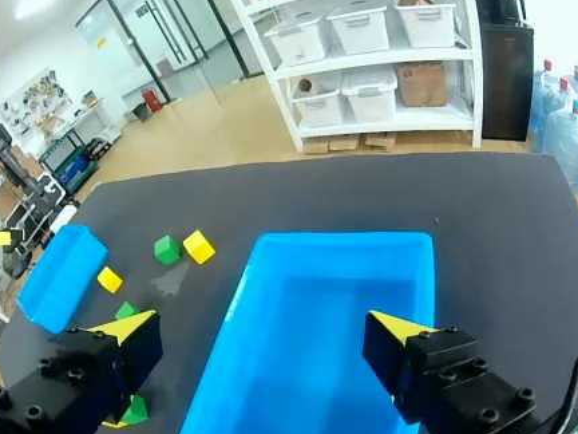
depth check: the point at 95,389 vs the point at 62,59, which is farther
the point at 62,59

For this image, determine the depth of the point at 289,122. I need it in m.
1.64 m

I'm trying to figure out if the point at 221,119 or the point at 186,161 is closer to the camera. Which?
the point at 186,161

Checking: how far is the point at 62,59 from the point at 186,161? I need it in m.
3.67 m

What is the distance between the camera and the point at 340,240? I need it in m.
0.26 m

